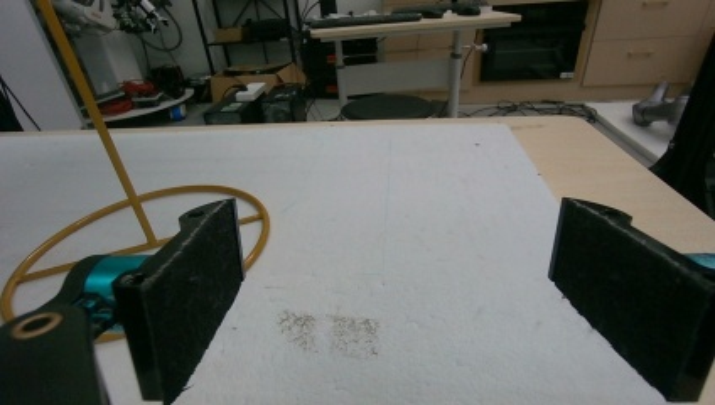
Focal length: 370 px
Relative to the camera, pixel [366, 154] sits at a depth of 0.389 metres.
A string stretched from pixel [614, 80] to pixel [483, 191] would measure 2.680 metres.
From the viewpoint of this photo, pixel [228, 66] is 3.224 metres away.
